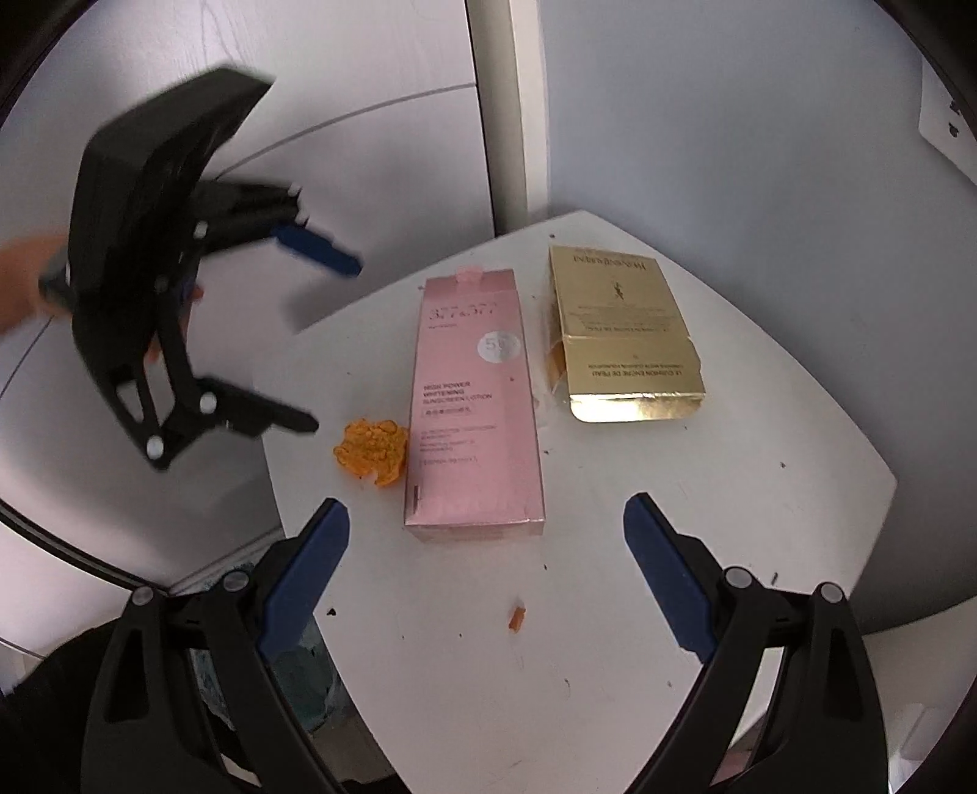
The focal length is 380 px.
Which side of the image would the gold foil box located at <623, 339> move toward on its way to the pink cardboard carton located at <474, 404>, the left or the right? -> left
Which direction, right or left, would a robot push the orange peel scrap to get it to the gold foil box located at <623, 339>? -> right
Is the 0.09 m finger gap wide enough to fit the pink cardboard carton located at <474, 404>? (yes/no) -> yes
